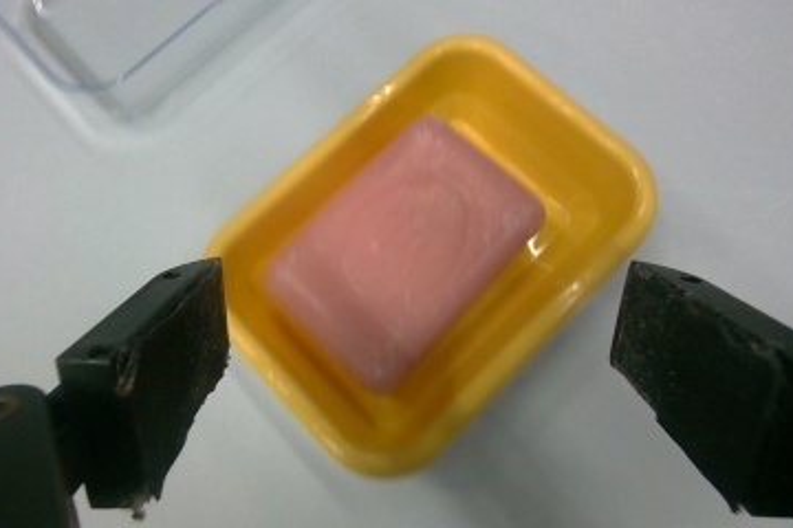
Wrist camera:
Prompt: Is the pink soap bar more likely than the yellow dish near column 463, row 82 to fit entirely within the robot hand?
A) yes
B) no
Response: A) yes

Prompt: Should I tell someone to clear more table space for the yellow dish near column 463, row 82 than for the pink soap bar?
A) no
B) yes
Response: B) yes

